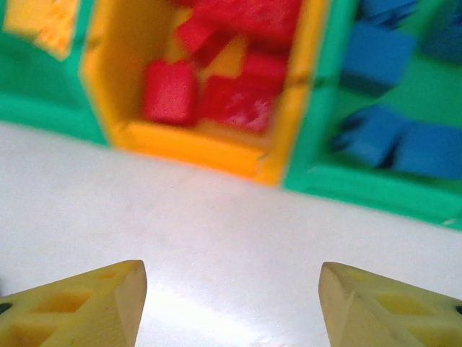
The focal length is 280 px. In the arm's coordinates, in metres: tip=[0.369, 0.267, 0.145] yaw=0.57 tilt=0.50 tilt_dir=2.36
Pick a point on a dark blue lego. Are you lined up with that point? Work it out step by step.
Dark blue lego: pixel (429, 151)
Where the gripper would land: (252, 221)
Error right in the image ≈ 0.107 m
Error up in the image ≈ 0.049 m
Image right, in the arm's axes = (cos(yaw), sin(yaw)) = (cos(0.57), sin(0.57)) = (0.842, 0.540)
Image up, in the arm's axes = (-sin(yaw), cos(yaw)) = (-0.540, 0.842)
Move = error right × image right + error up × image up = 0.107 × (0.842, 0.540) + 0.049 × (-0.540, 0.842) = (0.064, 0.099) m
Target = tip + move = (0.369, 0.267) + (0.064, 0.099) = (0.433, 0.366) m
Distance to move = √(0.064² + 0.099²) = 0.118 m
Lined up (within 0.02 m)? 0.118 ≥ 0.02, so no
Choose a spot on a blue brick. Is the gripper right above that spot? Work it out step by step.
Blue brick: pixel (385, 12)
Where the gripper would land: (252, 221)
Error right in the image ≈ 0.085 m
Error up in the image ≈ 0.136 m
Image right, in the arm's axes = (cos(yaw), sin(yaw)) = (cos(0.57), sin(0.57)) = (0.842, 0.540)
Image up, in the arm's axes = (-sin(yaw), cos(yaw)) = (-0.540, 0.842)
Move = error right × image right + error up × image up = 0.085 × (0.842, 0.540) + 0.136 × (-0.540, 0.842) = (-0.002, 0.160) m
Target = tip + move = (0.369, 0.267) + (-0.002, 0.160) = (0.367, 0.427) m
Distance to move = √((-0.002)² + 0.160²) = 0.160 m
Lined up (within 0.02 m)? 0.160 ≥ 0.02, so no
